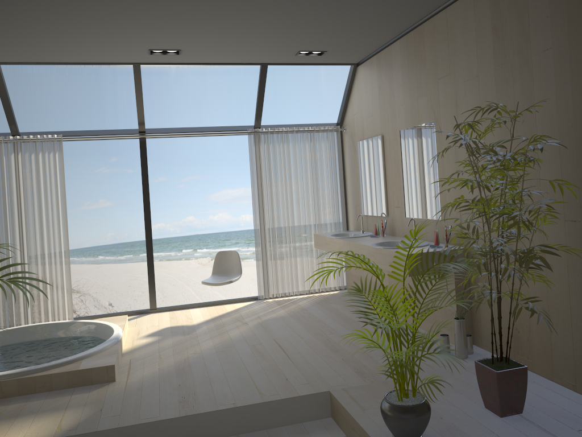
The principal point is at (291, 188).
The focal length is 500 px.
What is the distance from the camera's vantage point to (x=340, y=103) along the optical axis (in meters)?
16.4

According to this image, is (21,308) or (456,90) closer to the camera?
(456,90)

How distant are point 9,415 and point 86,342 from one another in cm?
150

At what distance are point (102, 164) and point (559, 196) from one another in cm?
1433

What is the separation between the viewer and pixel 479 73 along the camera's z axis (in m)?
3.73

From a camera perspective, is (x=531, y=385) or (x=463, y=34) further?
(x=463, y=34)

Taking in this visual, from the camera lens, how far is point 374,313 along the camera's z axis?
8.92ft

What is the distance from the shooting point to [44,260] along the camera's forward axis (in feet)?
18.0

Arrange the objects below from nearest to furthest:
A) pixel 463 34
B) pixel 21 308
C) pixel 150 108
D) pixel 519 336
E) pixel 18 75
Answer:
1. pixel 519 336
2. pixel 463 34
3. pixel 21 308
4. pixel 18 75
5. pixel 150 108

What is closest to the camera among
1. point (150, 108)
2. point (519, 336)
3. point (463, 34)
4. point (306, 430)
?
point (306, 430)

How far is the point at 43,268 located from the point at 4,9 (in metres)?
2.94

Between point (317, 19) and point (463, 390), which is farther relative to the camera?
point (317, 19)

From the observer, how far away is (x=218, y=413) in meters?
3.10

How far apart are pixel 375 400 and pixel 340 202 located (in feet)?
11.5

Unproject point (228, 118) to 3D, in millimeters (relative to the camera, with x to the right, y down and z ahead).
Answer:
(-2038, -2257, 16328)

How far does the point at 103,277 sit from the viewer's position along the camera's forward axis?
49.9ft

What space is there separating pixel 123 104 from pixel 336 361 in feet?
44.6

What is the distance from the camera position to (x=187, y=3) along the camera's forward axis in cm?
373

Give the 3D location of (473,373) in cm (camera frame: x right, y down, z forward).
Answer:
(124, 126, 342)

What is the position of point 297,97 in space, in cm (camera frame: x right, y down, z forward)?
(21, -296, 1645)

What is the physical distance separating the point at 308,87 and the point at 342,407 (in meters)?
14.2

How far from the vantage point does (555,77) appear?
304 cm

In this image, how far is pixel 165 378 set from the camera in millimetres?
3704
